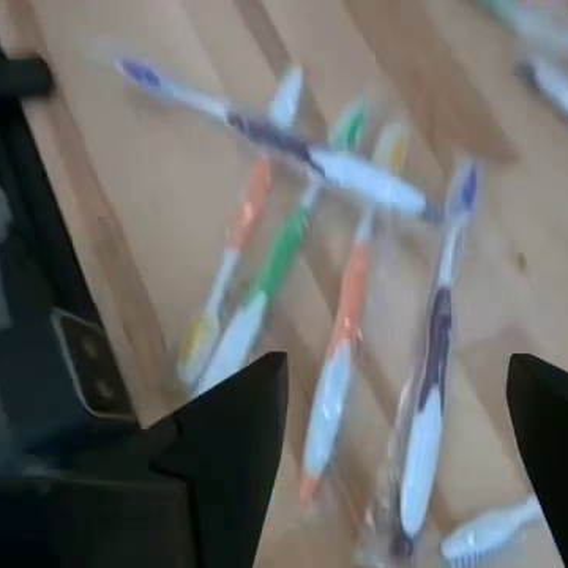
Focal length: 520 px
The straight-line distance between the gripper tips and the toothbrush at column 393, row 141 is 19.2 cm.
